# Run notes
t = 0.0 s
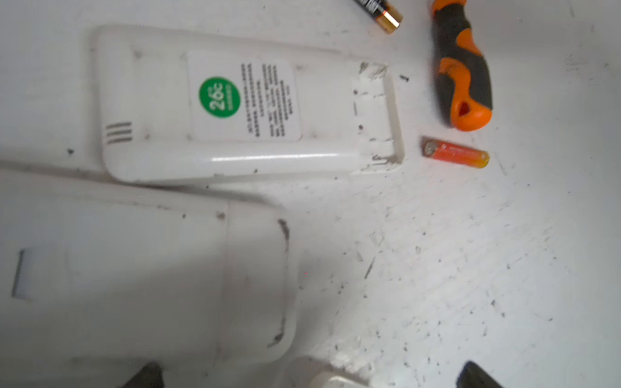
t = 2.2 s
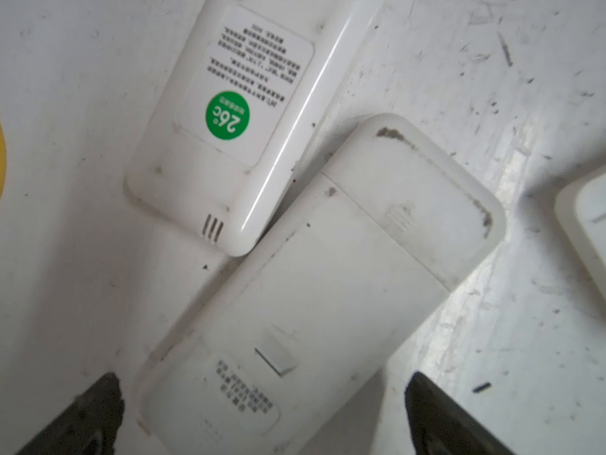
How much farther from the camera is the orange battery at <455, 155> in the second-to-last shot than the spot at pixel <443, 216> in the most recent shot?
7.6 centimeters

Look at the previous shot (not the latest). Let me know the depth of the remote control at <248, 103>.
~11.8 centimeters

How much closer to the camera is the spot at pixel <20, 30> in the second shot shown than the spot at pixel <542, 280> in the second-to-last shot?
8.8 centimeters

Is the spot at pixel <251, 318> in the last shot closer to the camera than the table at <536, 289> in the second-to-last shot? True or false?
True

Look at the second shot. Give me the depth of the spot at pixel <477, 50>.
~11.0 centimeters

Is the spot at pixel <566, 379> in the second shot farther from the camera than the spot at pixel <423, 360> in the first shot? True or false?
False

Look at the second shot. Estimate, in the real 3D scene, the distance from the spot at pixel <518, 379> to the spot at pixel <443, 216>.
~6.3 centimeters

